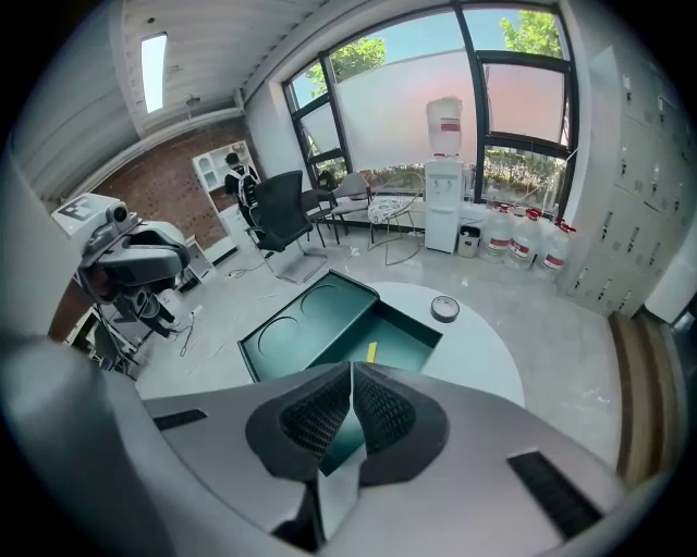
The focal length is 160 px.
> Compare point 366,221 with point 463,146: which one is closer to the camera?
Point 463,146.
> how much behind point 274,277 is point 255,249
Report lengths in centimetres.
95 centimetres.
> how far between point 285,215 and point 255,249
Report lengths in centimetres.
191 centimetres.
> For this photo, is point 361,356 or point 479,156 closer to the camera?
Point 361,356.
